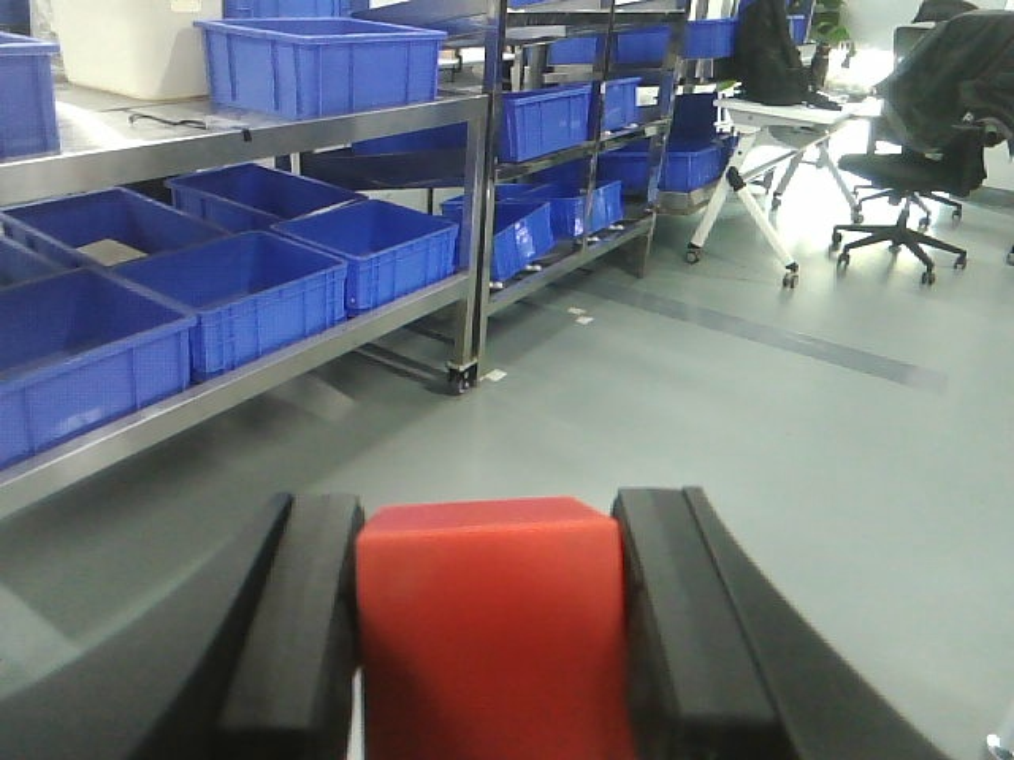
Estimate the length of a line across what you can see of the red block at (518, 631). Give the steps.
Real size ≈ 3.2 cm
Endpoints: (362, 641), (623, 626)
Size in the image = √((623 - 362)² + (641 - 626)²) = 261 px
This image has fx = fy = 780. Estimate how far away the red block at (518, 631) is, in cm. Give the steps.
Depth = focal length · real size / size in the image = 780 · 3.2 / 261 = 9.6 cm
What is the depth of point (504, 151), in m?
2.203
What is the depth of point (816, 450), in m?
2.196
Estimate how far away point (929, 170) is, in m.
3.565
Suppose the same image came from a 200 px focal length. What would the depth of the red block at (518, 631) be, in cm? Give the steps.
Depth = focal length · real size / size in the image = 200 · 3.2 / 261 = 2.5 cm
